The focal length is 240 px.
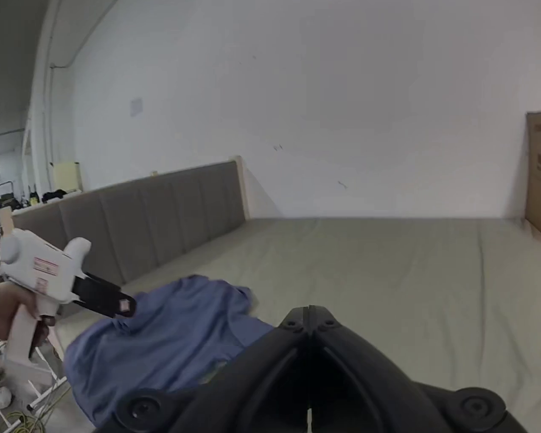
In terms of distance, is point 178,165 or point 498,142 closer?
point 498,142

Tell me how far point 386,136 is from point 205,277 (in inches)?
37.26

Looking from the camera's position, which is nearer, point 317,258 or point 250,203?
point 317,258

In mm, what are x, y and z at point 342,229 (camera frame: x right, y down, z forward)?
(309, 57, 1010)

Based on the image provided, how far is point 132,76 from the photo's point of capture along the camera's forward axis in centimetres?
178.0

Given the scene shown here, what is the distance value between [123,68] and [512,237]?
3.110 metres

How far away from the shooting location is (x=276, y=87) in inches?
45.87

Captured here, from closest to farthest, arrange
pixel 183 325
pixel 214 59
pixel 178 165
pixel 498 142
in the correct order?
pixel 183 325 → pixel 498 142 → pixel 214 59 → pixel 178 165

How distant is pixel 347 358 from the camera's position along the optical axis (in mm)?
68

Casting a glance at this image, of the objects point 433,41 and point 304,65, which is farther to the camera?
point 304,65

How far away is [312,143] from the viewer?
3.808 ft

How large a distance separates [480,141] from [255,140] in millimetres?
1158

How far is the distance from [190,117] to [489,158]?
1764 millimetres

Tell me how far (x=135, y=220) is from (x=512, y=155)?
5.279ft

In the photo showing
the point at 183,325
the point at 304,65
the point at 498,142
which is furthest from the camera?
the point at 304,65

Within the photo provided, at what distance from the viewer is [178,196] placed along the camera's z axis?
1.018 meters

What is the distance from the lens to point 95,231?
70.2cm

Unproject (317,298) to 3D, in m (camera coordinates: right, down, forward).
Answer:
(0.112, 0.203, 0.562)

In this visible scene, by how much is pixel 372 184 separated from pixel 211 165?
0.807 m

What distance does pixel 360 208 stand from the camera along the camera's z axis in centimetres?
113.2

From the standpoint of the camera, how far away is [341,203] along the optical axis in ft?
3.856

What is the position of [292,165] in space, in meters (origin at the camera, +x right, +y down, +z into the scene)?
(0.112, -0.271, 1.252)

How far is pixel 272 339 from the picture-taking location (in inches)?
3.28
